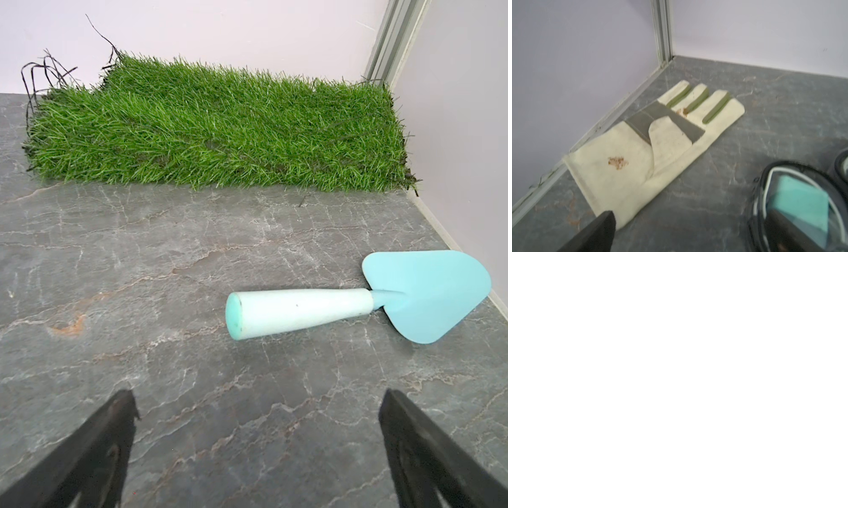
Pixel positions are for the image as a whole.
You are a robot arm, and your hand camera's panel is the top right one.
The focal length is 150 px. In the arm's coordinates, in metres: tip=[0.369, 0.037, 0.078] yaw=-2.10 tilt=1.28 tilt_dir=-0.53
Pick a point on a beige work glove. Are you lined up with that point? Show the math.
Beige work glove: pixel (654, 150)
Spot straight below the gripper: (686, 247)
Error right in the image ≈ -0.043 m
Error up in the image ≈ 0.101 m
Image right, in the arm's axes = (cos(yaw), sin(yaw)) = (cos(-2.10), sin(-2.10)) = (-0.505, -0.863)
Image up, in the arm's axes = (-sin(yaw), cos(yaw)) = (0.863, -0.505)
Move = error right × image right + error up × image up = -0.043 × (-0.505, -0.863) + 0.101 × (0.863, -0.505) = (0.109, -0.014) m
New position = tip + move = (0.369, 0.037) + (0.109, -0.014) = (0.478, 0.023) m
Distance to move = √(0.109² + (-0.014)²) = 0.110 m
Lined up (within 0.02 m)? 0.110 ≥ 0.02, so no
